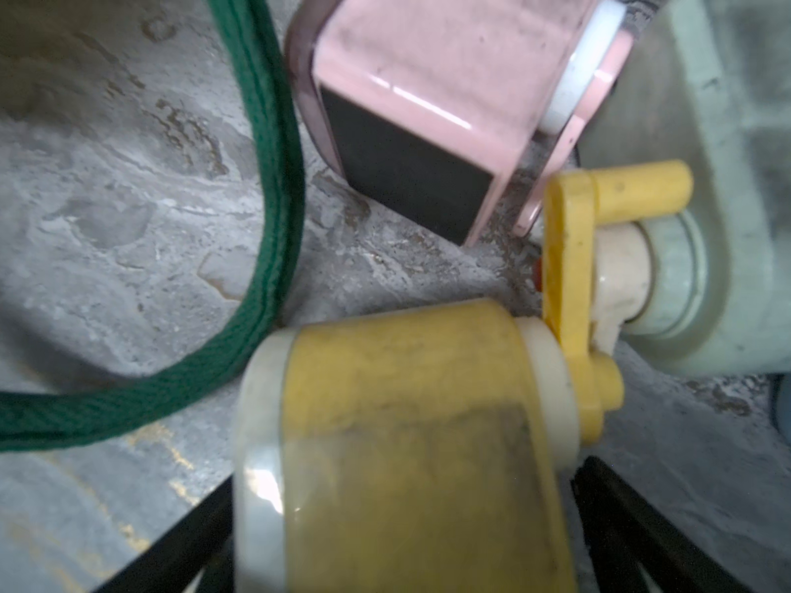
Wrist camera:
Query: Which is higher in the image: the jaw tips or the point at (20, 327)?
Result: the point at (20, 327)
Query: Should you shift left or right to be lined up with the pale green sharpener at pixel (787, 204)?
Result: right
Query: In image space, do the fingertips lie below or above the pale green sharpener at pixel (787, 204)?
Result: below
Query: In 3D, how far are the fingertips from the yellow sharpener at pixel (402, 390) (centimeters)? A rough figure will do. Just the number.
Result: 4
